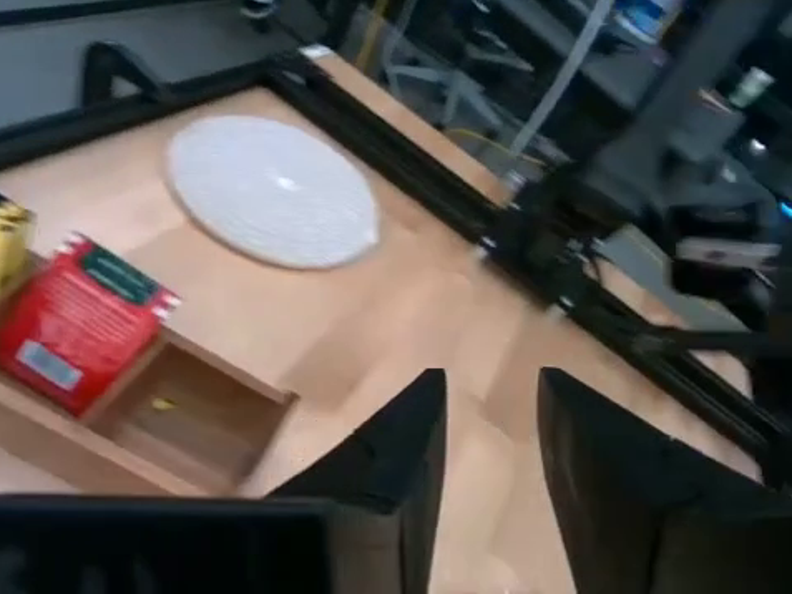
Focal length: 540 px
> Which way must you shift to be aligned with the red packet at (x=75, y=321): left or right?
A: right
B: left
B
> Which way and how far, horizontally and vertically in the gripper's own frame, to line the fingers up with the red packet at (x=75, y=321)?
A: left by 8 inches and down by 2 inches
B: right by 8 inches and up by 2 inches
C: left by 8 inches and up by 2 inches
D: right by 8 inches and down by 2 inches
A
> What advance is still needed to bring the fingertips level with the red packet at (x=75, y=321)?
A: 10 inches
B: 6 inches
B
